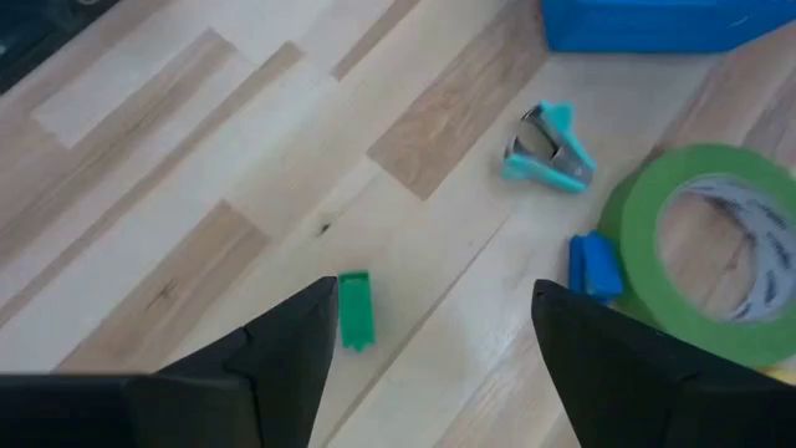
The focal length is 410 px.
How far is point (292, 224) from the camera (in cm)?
23.0
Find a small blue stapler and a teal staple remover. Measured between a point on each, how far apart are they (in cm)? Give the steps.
Small blue stapler: at (596, 264), depth ≈ 21.4 cm
Teal staple remover: at (547, 148), depth ≈ 23.4 cm
Difference across the image ≈ 6.8 cm
Depth difference = 23.4 − 21.4 = 2.0 cm
Total distance = √(difference across the image² + depth difference²) = √(6.8² + 2.0²) = 7.1 cm
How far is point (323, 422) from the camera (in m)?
0.210
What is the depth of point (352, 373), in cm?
21.5
